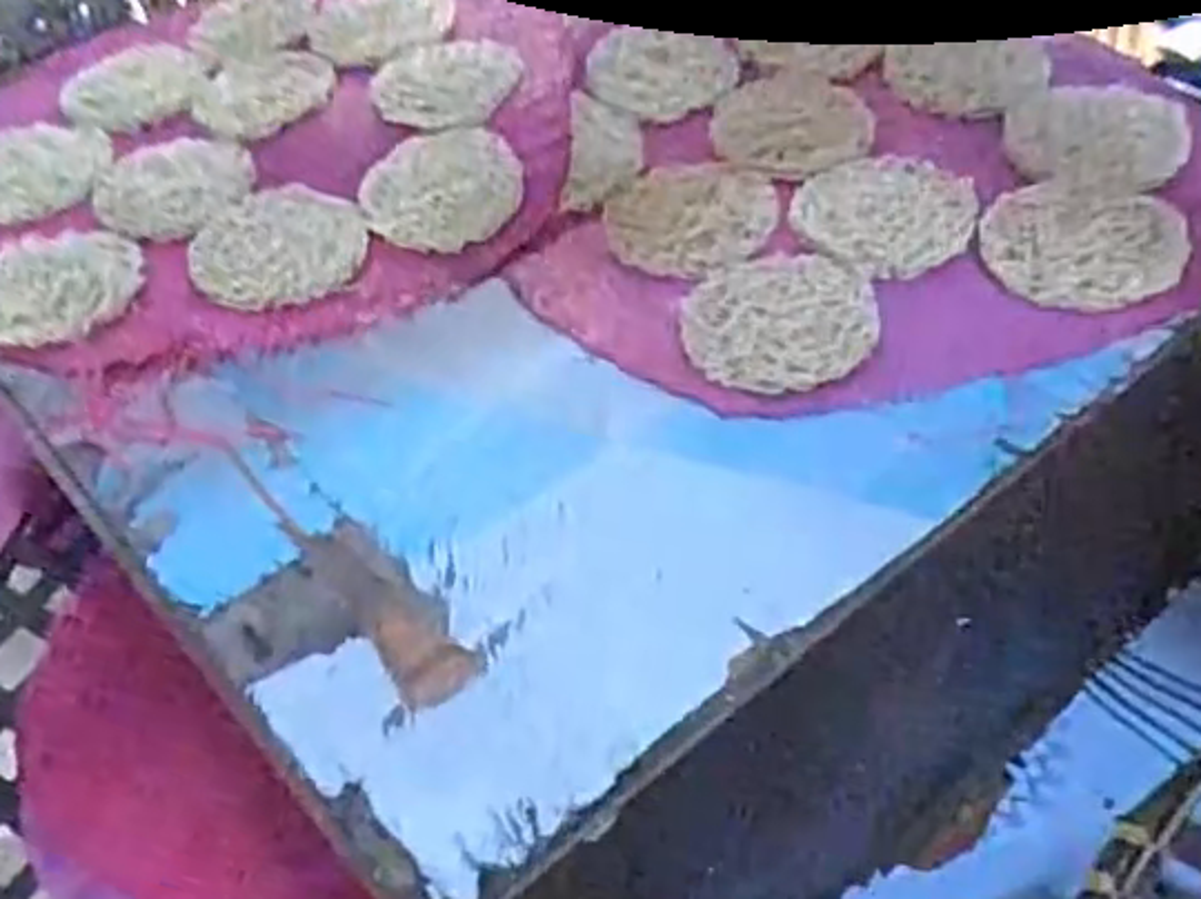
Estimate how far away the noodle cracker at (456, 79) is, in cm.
65.9
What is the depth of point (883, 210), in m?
0.56
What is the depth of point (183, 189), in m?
0.62
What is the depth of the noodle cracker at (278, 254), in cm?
58.3
